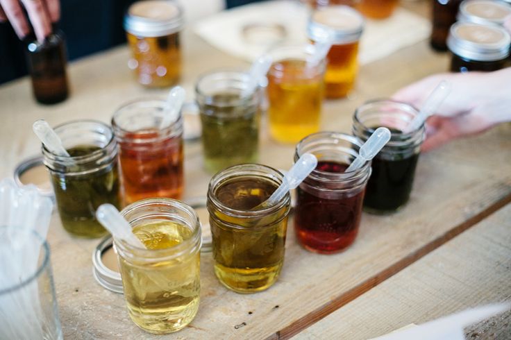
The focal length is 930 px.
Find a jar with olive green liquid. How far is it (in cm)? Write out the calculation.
Location: (84, 175)
Edges: (82, 236), (85, 120)
Size in pixels = sqrt((85 - 82)^2 + (236 - 120)^2) = 116 px
True size ≈ 11.1 cm
Distance from the camera = focal length * true size / size in pixels = 930 * 11.1 / 116 = 89.0 cm
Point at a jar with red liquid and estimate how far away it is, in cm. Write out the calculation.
Location: (330, 193)
Edges: (325, 252), (336, 133)
Size in pixels = sqrt((336 - 325)^2 + (252 - 133)^2) = 120 px
True size ≈ 11.3 cm
Distance from the camera = focal length * true size / size in pixels = 930 * 11.3 / 120 = 87.6 cm
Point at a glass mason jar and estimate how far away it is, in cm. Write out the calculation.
Location: (161, 265)
Edges: (161, 198), (161, 333)
Size in pixels = 333 - 198 = 135 px
True size ≈ 11.5 cm
Distance from the camera = focal length * true size / size in pixels = 930 * 11.5 / 135 = 79.2 cm
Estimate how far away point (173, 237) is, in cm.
81.2
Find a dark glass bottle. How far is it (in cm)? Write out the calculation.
Location: (48, 69)
Edges: (47, 37), (50, 103)
Size in pixels = sqrt((50 - 47)^2 + (103 - 37)^2) = 66 px
True size ≈ 7.7 cm
Distance from the camera = focal length * true size / size in pixels = 930 * 7.7 / 66 = 108.5 cm
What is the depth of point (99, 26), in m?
1.45
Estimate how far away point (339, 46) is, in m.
1.10
